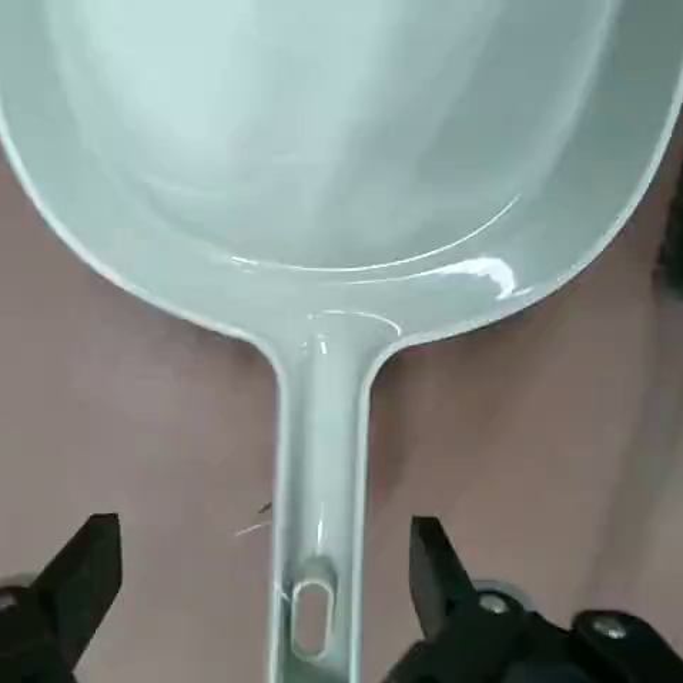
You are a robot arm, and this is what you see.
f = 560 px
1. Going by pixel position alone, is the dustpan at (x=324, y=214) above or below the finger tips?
above
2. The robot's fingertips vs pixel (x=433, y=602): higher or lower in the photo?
higher
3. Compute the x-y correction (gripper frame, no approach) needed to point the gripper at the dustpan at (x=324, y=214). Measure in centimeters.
right by 1.7 cm, up by 9.5 cm
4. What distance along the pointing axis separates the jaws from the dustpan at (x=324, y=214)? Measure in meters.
0.073 m
